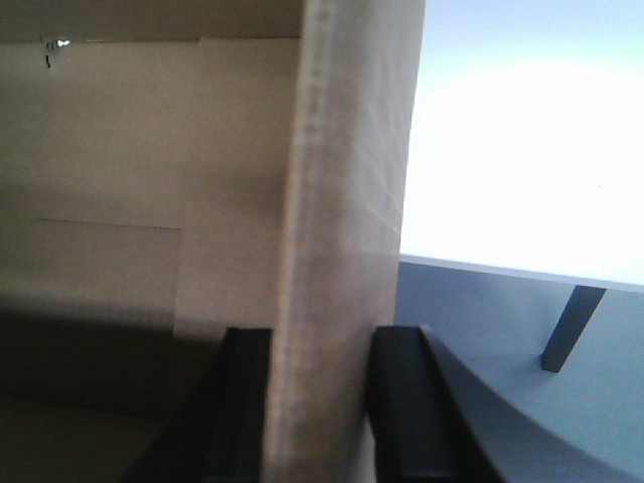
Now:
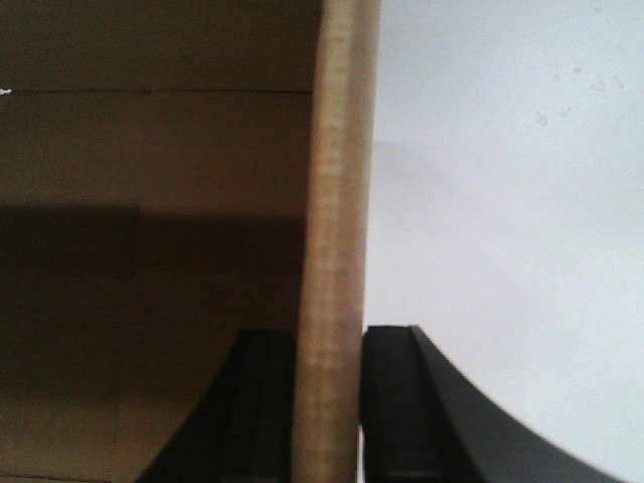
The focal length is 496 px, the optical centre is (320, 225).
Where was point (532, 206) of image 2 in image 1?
[528, 140]
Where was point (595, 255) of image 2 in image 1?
[573, 170]
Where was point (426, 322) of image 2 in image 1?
[451, 212]
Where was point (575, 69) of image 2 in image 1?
[558, 55]
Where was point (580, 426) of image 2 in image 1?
[562, 277]
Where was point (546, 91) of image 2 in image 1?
[538, 68]
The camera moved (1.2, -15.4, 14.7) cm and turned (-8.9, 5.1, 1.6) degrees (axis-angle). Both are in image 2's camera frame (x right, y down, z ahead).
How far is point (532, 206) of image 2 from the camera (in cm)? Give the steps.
Match in image 1: (528, 140)
Lens distortion: small
Without the rotation = (528, 140) rotated by (8.9, -5.1, -1.6) degrees = (481, 57)
Shift in y = 57 − 206 = -149 px
Pixels from centre = 57 − 225 = -168 px
Depth = (focal length × move down − pixels from centre × move ahead) / shift = (496 × (-15.4) − (-168) × 14.7) / (-149) = (-7638.4 − (-2469.6)) / (-149) = -5168.8 / (-149) = 34.7 cm
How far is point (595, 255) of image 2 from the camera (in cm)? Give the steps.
Match in image 1: (573, 170)
Lens distortion: small
Without the rotation = (573, 170) rotated by (8.9, -5.1, -1.6) degrees = (524, 87)
Shift in y = 87 − 255 = -168 px
Pixels from centre = 87 − 225 = -138 px
Depth = (focal length × move down − pixels from centre × move ahead) / shift = (496 × (-15.4) − (-138) × 14.7) / (-168) = (-7638.4 − (-2028.6)) / (-168) = -5609.8 / (-168) = 33.4 cm
